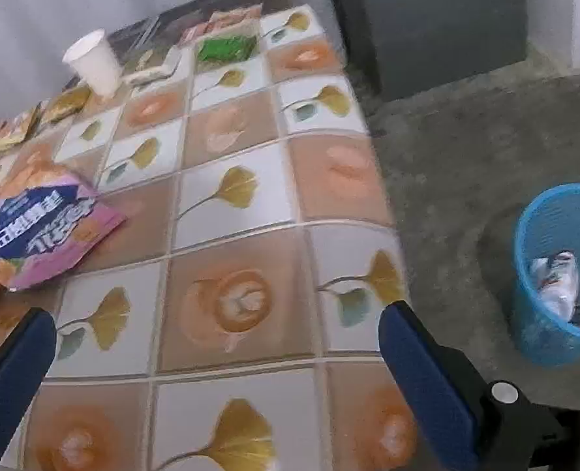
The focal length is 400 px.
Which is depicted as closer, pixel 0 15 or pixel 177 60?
pixel 177 60

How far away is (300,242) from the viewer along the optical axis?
0.887 feet

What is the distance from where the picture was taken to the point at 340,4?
42.28 inches

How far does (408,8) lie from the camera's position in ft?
2.957

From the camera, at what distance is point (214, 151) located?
0.360m

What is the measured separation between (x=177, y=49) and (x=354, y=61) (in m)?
0.875

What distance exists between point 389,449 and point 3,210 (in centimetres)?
38.5

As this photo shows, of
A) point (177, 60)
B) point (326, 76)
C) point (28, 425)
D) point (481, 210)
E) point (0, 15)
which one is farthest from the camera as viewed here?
point (0, 15)

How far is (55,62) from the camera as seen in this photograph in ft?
3.638

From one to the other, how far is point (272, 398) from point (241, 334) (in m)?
0.046

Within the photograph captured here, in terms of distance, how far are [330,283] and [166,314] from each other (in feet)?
0.358

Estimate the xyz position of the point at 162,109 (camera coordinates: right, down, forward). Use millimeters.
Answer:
(-151, -151, 447)

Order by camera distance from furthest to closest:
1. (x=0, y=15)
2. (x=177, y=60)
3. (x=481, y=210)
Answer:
(x=0, y=15), (x=481, y=210), (x=177, y=60)

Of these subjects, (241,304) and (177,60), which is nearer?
(241,304)

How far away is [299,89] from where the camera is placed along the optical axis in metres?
0.393

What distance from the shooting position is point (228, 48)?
0.474 meters

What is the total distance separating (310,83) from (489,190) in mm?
623

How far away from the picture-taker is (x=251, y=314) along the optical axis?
24.2 cm

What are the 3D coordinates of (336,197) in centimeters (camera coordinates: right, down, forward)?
(3.5, -2.7, 29.5)

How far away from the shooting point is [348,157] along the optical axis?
1.067ft

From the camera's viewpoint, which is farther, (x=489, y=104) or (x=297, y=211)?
(x=489, y=104)

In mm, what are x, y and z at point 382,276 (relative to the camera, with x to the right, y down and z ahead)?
(63, 28, 265)

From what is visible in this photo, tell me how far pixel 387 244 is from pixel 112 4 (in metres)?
1.198
